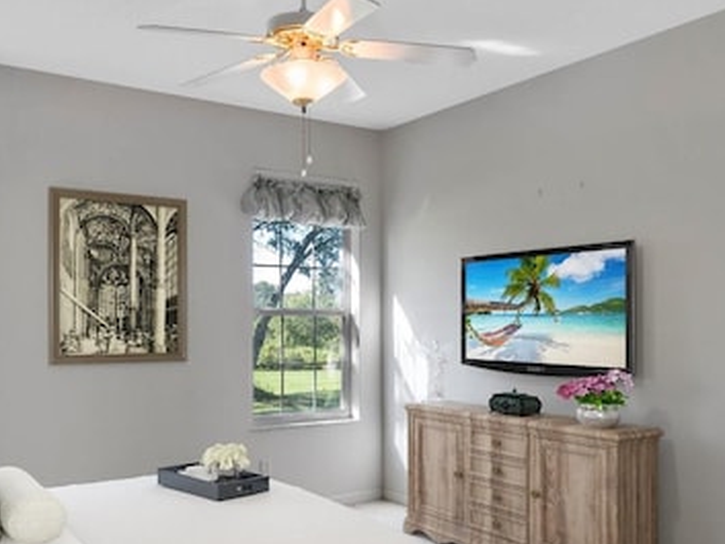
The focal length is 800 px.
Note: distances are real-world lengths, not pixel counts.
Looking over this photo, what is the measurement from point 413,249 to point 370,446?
4.86 feet

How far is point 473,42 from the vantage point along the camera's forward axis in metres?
4.12

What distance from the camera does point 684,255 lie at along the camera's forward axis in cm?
394

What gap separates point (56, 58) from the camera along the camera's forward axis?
430 centimetres

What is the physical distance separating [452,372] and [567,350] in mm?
1060

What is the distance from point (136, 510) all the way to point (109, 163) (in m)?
2.68

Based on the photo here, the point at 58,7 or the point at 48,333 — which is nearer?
the point at 58,7

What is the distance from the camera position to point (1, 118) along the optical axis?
4.42 metres

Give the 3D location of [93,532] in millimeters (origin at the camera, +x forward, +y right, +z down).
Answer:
(2369, -826, 801)

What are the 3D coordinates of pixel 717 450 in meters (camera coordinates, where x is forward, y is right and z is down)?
(3.73, 1.66, 0.84)

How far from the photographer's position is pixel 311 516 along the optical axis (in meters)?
2.60

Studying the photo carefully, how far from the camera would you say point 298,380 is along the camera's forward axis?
5.57m

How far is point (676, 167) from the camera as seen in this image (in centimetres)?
400

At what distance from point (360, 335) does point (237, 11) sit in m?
2.77

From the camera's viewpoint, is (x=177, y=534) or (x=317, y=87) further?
(x=317, y=87)

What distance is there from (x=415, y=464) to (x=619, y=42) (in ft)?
8.73

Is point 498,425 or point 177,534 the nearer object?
point 177,534

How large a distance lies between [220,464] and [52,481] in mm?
1959

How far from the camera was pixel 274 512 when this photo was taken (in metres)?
2.64

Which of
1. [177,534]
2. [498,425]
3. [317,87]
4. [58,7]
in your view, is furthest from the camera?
[498,425]

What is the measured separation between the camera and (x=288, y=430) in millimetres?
5383

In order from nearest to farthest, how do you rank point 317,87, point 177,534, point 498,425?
point 177,534 → point 317,87 → point 498,425

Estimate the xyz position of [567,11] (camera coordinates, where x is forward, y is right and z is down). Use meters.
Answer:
(3.76, 0.94, -1.19)
